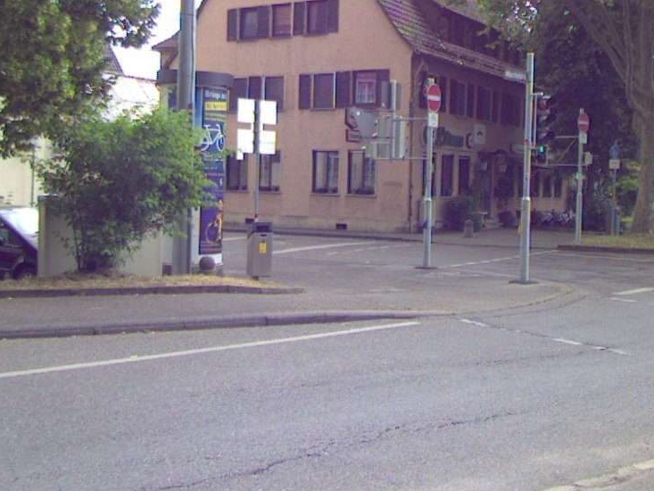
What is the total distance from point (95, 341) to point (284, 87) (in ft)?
90.2

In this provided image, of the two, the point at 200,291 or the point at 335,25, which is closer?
the point at 200,291

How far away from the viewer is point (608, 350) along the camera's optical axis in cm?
891

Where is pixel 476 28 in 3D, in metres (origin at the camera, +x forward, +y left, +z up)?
(35.07, -6.01, 8.41)

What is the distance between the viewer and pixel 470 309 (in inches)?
449

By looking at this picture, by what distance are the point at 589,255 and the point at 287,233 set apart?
381 inches

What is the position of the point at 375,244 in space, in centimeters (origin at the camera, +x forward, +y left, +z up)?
(2488, -136, 5)

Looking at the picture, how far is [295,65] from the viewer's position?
34688 mm

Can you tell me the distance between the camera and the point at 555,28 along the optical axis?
36.0 m

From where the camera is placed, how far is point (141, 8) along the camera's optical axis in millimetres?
11411

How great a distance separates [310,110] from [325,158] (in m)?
3.07

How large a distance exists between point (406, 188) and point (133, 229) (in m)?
21.1

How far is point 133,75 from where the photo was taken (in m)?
47.0

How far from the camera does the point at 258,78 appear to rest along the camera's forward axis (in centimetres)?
3570

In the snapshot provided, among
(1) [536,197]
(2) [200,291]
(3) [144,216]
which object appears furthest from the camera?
(1) [536,197]

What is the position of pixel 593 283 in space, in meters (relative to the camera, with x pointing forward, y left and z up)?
(15.82, -4.77, -0.64)

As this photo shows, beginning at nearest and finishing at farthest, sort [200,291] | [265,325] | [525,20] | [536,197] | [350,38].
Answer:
[265,325] → [200,291] → [350,38] → [525,20] → [536,197]

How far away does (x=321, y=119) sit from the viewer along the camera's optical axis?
1344 inches

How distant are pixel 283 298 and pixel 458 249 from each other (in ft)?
43.4

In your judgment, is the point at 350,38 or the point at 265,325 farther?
the point at 350,38

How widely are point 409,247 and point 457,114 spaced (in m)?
13.5

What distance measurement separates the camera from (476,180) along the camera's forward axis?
37.1m

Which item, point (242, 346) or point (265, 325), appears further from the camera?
point (265, 325)
